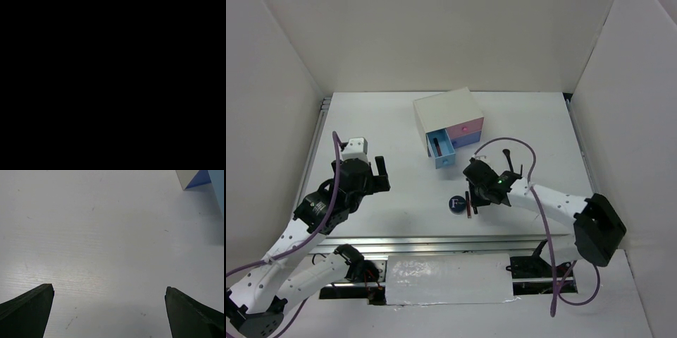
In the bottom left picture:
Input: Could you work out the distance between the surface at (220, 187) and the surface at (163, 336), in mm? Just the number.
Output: 254
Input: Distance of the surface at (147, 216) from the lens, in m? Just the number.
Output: 0.397
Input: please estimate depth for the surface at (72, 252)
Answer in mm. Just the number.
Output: 373
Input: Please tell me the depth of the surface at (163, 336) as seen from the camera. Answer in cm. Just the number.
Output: 35.2
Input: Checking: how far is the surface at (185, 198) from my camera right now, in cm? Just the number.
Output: 41.0
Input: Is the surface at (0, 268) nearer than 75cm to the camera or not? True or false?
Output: true
